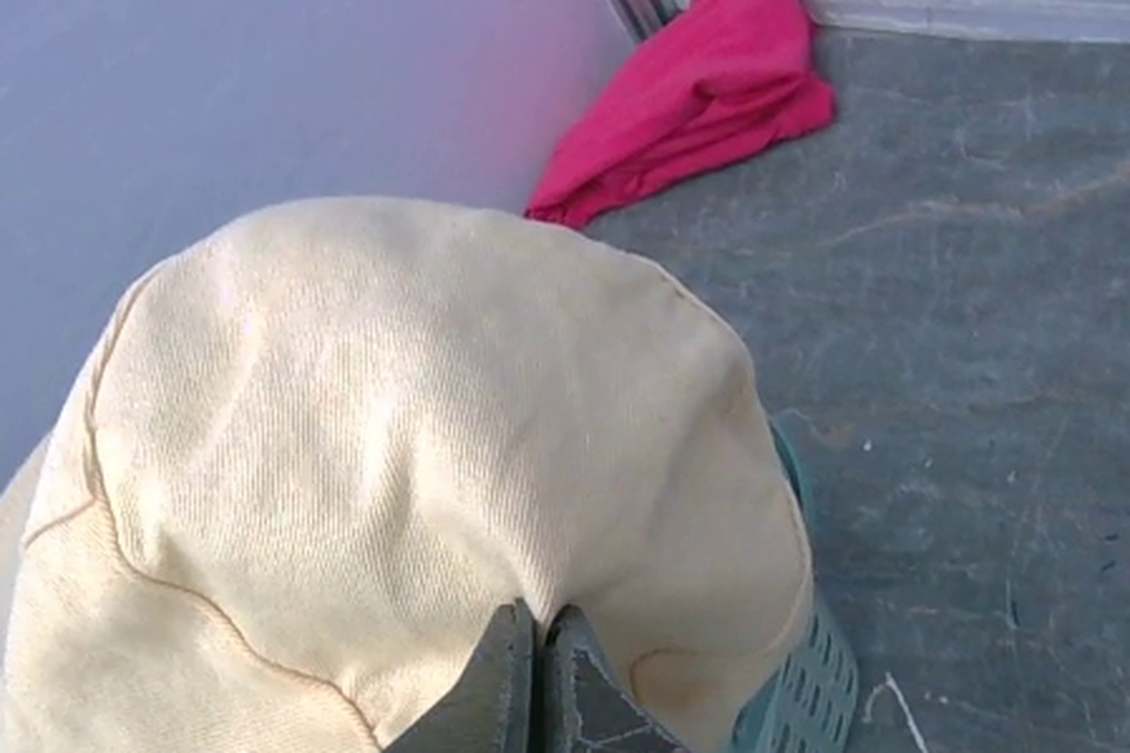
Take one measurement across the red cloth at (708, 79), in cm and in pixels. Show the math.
Real size ~ 18.7 cm
Edge pixels: (559, 141), (810, 38)
Size in the image = sqrt((810 - 559)**2 + (141 - 38)**2) = 271 px
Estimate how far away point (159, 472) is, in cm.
15.2
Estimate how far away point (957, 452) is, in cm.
47.9
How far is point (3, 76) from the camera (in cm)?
49.5
